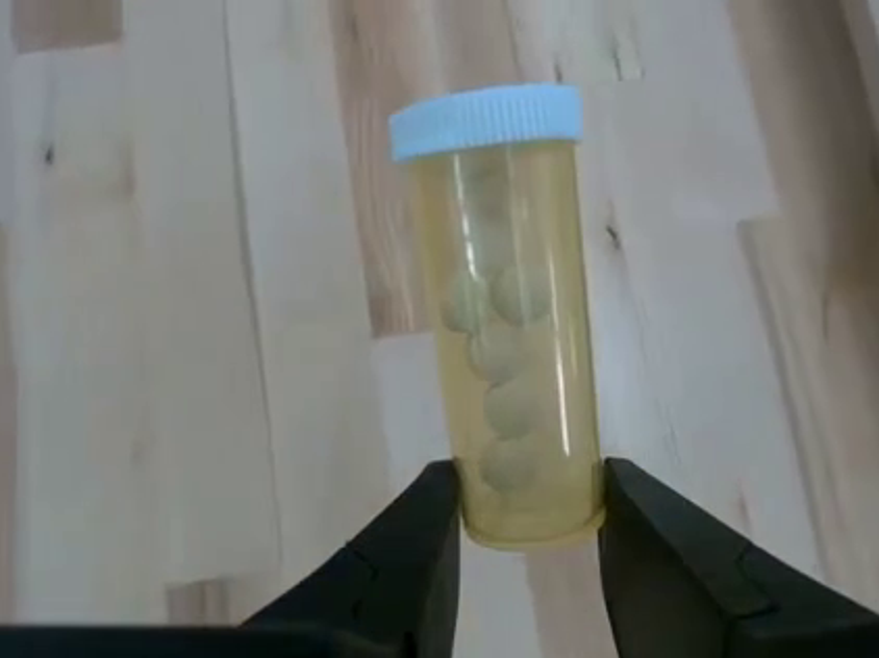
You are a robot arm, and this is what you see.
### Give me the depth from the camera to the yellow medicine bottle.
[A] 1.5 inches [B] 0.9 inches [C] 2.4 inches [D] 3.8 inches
[D] 3.8 inches

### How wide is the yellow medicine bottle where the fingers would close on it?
0.9 inches

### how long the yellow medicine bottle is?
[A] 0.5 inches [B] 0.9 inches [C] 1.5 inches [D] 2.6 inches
[D] 2.6 inches

